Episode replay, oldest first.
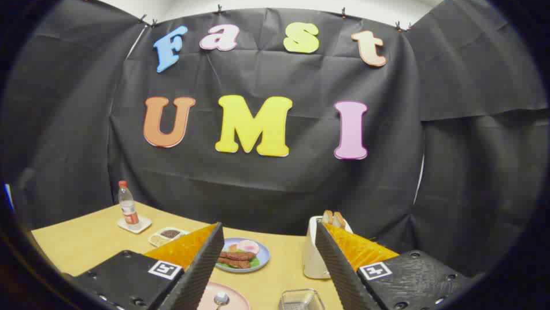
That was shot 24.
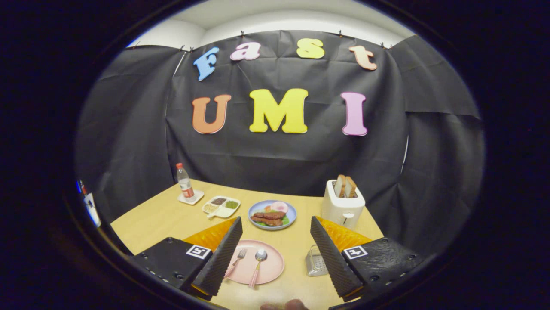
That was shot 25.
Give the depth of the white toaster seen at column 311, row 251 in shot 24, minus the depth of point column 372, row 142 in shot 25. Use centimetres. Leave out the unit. -29.0
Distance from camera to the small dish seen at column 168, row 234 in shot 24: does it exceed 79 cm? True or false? False
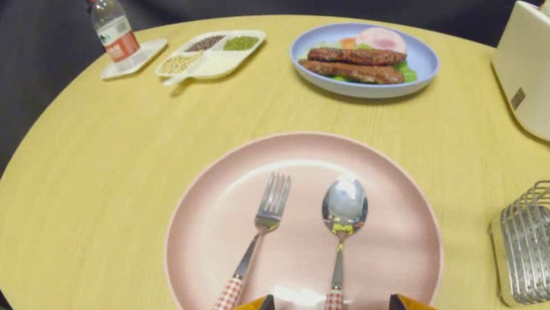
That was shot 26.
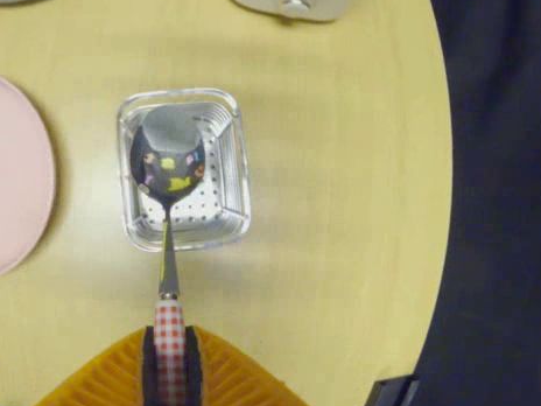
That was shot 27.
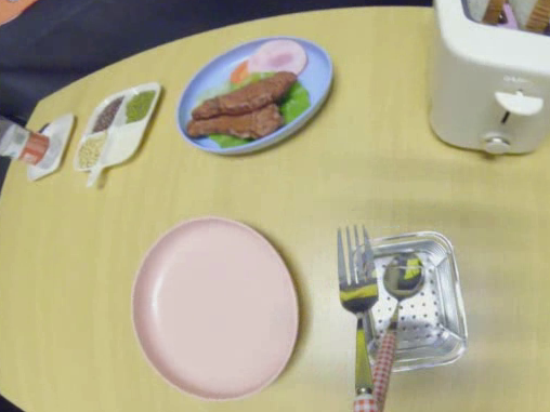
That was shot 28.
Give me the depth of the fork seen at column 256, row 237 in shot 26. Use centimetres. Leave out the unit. 19.1
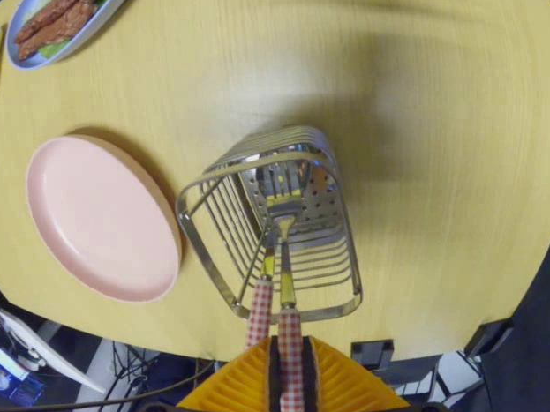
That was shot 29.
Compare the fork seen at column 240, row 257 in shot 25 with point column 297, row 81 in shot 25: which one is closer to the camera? fork seen at column 240, row 257 in shot 25
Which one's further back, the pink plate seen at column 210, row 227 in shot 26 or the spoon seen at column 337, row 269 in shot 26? pink plate
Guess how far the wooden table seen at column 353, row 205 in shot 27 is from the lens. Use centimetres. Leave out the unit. 32.8
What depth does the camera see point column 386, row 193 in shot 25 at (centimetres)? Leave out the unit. 71.6
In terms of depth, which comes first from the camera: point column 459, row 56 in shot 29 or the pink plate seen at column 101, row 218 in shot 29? point column 459, row 56 in shot 29
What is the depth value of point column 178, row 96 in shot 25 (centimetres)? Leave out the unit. 80.2
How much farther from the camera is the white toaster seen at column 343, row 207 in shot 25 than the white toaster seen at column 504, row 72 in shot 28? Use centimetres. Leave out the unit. 17.8
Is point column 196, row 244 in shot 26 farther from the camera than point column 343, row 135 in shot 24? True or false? False
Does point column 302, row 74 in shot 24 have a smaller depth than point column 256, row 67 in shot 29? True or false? False
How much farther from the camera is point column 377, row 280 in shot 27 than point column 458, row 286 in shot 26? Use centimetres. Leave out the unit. 19.6
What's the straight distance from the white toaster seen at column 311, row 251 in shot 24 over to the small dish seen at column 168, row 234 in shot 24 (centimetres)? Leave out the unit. 50.7
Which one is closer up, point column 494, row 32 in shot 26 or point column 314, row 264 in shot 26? point column 314, row 264 in shot 26
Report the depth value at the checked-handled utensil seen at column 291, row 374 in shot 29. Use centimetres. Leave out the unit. 10.5
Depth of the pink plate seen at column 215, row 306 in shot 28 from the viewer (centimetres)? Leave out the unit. 34.9
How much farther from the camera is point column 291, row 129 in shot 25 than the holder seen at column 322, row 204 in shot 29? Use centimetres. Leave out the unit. 57.7
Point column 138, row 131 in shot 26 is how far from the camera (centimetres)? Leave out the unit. 32.4
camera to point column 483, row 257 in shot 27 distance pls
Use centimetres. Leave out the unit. 37.2
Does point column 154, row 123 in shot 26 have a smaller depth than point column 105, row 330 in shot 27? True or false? False
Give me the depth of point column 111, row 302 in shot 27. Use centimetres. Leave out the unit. 27.9
